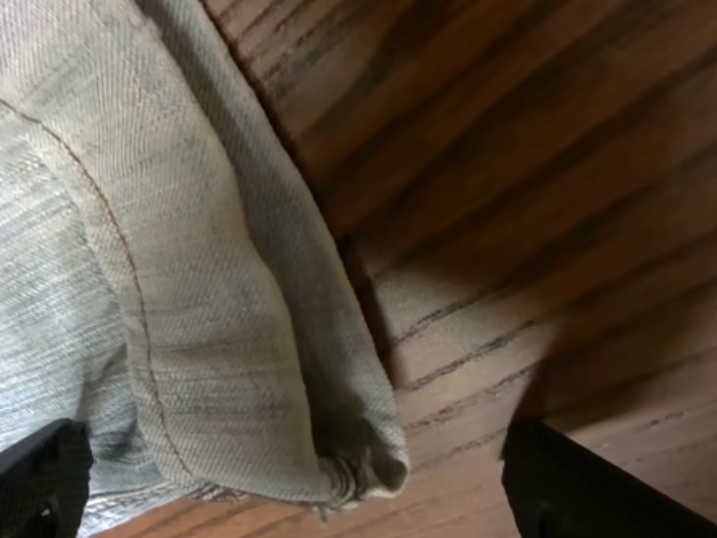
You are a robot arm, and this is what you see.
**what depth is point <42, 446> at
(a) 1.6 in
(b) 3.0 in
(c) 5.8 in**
(b) 3.0 in

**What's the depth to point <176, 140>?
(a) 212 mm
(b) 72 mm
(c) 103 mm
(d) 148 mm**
(b) 72 mm

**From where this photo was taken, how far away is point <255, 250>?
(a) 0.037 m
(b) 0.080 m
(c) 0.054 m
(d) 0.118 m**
(b) 0.080 m

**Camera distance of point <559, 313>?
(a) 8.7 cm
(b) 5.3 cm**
(a) 8.7 cm

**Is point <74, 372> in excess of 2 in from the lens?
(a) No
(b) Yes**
(b) Yes

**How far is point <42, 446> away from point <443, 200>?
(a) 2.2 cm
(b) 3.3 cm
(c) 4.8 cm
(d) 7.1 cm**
(d) 7.1 cm

